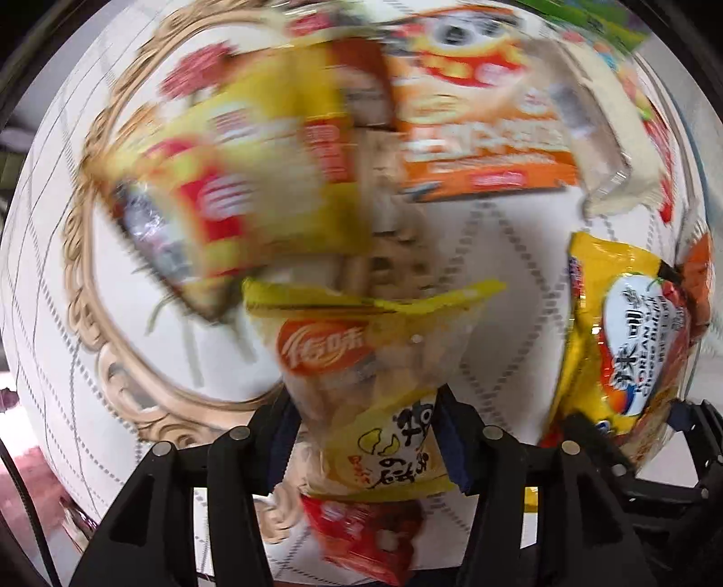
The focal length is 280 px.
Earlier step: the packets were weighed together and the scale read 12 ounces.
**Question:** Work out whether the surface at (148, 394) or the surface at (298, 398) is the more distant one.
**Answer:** The surface at (148, 394)

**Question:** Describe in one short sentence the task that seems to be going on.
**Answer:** Packaged snacks seem to be getting picked up from a patterned white surface.

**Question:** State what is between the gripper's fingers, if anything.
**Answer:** A partly clear packet with yellow edges and an orange-red logo is between the fingers.

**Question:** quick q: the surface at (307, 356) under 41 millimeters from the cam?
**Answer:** Nope

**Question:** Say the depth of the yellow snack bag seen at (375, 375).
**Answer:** 84 millimeters

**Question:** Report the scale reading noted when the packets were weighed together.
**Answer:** 12 ounces

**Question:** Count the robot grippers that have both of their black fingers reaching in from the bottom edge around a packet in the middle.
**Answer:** One

